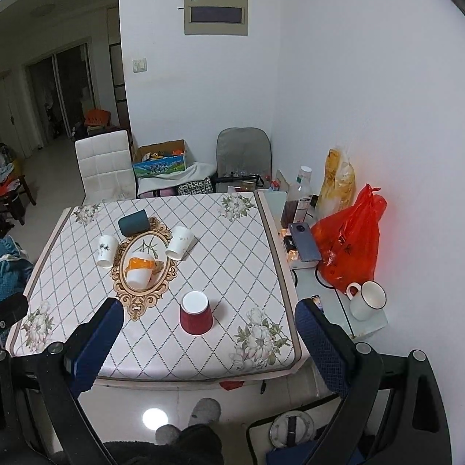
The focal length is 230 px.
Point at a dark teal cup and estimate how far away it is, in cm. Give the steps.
Position in the image: (134, 222)
Opposite edges: (119, 229), (148, 219)
Apparent size = sqrt((148 - 119)^2 + (229 - 219)^2) = 31 px
Physical size: about 10.9 cm
Depth = focal length * physical size / apparent size = 230 * 10.9 / 31 = 80.9 cm
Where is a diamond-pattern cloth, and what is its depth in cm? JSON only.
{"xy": [232, 275], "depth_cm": 67.1}
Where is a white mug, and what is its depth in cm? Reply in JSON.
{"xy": [366, 300], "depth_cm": 50.9}
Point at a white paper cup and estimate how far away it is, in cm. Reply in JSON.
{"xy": [106, 251], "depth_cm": 66.3}
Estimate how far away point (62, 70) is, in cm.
283.4
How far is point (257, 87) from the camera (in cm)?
124.3
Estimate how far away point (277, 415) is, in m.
0.607
